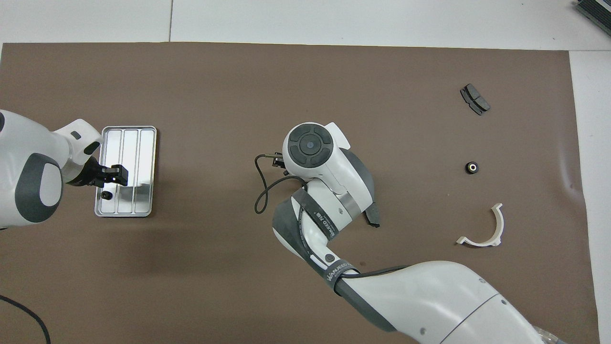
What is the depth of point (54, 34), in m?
0.94
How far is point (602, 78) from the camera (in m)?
0.93
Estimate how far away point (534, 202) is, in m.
0.88
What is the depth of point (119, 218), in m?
0.85
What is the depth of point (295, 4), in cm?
95.9
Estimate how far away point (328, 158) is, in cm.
48.8
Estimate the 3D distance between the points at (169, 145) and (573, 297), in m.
1.13
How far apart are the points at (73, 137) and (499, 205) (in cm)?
99.7
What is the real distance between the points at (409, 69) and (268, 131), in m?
0.43
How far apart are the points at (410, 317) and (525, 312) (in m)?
0.65
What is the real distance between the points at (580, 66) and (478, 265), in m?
0.64
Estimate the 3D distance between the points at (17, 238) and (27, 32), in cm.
58.1
